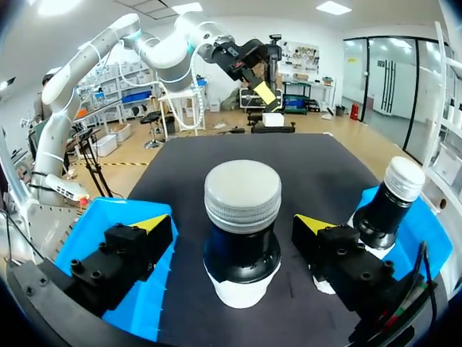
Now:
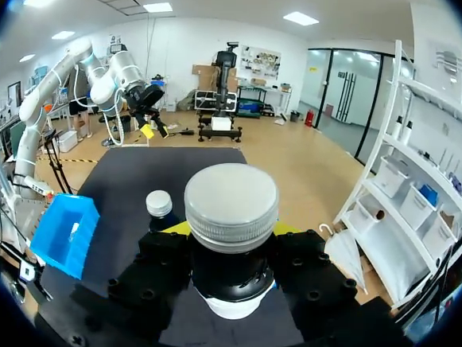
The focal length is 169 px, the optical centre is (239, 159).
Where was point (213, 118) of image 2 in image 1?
[264, 115]
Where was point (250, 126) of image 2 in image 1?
[299, 123]
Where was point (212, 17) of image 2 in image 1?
[244, 14]
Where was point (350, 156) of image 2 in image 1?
[398, 148]
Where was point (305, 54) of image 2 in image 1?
[342, 45]
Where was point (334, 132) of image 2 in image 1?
[379, 125]
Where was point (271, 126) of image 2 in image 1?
[318, 121]
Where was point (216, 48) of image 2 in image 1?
hidden
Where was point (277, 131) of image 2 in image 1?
[325, 126]
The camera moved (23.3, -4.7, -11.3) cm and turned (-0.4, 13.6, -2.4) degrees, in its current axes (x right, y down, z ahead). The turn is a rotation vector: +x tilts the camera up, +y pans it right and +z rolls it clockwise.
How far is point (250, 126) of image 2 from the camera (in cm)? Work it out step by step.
Same point in image 1: (299, 123)
Lens distortion: small
Corrected for the turn = (299, 123) rotated by (0.4, -13.6, 2.4) degrees = (258, 125)
Shift in x = 258 - 250 = 8 px, too small to triangulate
Estimated depth: about 344.9 cm
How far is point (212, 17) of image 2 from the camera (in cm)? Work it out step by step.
Same point in image 1: (244, 14)
Lens distortion: too large to triangulate
Estimated depth: about 306.5 cm
